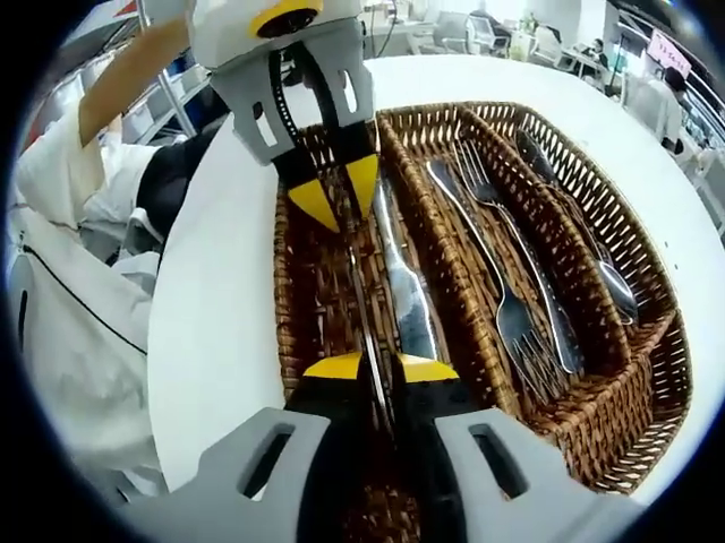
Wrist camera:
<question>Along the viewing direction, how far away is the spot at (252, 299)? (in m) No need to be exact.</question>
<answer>Roughly 0.16m.</answer>
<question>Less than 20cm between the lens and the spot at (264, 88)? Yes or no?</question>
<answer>Yes.</answer>
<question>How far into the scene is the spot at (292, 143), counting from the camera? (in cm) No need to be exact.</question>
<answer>Roughly 12cm.</answer>
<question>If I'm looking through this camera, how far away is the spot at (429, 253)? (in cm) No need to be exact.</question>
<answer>Roughly 14cm.</answer>
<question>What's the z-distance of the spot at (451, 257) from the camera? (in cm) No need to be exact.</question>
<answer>Roughly 11cm.</answer>
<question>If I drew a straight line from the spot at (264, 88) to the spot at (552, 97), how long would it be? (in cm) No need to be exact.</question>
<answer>Roughly 55cm.</answer>
